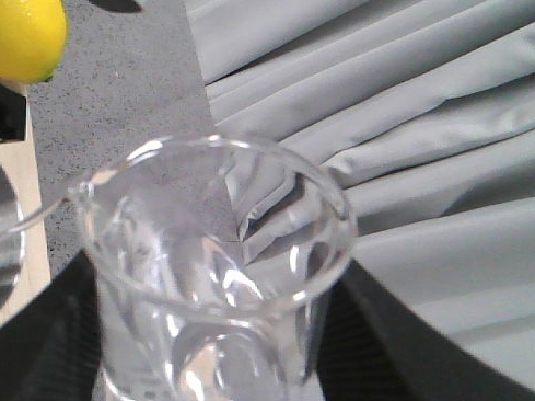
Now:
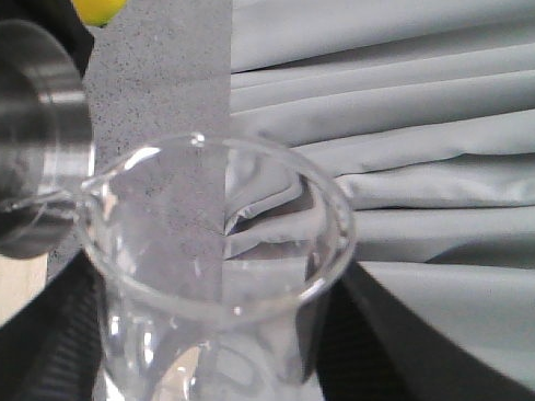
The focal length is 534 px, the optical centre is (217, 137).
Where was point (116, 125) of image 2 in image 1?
[97, 169]
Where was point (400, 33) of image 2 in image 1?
[356, 0]
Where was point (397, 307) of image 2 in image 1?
on the gripper
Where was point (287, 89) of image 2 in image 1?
[262, 85]
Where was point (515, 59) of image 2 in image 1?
out of view
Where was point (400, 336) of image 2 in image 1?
on the gripper
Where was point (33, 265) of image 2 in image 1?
hidden
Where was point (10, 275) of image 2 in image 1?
hidden
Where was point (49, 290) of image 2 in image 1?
on the gripper
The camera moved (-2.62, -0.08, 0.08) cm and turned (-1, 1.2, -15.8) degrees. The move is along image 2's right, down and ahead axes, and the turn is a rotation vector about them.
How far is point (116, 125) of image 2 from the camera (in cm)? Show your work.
In image 1: (97, 169)
Lens distortion: small
Corrected for the turn = (97, 169) rotated by (1, -1.2, 15.8) degrees = (82, 124)
Parallax in x = 82 - 116 = -34 px
Pixels from centre = 82 - 217 = -135 px
Depth = (focal length * move right - pixels from centre * move ahead) / parallax = (534 * (-2.62) - (-135) * 0.08) / (-34) = (-1399.08 - (-10.8)) / (-34) = -1388.28 / (-34) = 40.8 cm
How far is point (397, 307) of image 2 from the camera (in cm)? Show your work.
In image 1: it moves with the camera, so can't triangulate
Depth ~ 8.8 cm
